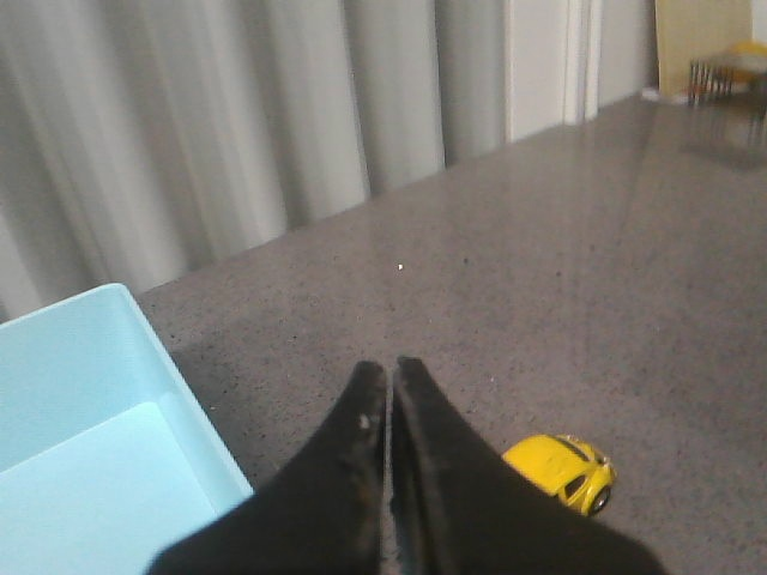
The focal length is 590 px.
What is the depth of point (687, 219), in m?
0.60
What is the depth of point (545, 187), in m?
0.71
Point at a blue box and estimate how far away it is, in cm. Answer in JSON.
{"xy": [115, 464], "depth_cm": 38.5}
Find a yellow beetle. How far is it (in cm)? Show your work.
Position in the image: (568, 467)
Endpoints: (525, 440), (609, 496)
Apparent size = √((609 - 525)² + (496 - 440)²) = 101 px
Physical size ≈ 5.6 cm
Distance = focal length × physical size / apparent size = 590 × 5.6 / 101 = 32.7 cm
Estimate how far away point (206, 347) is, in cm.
50.1
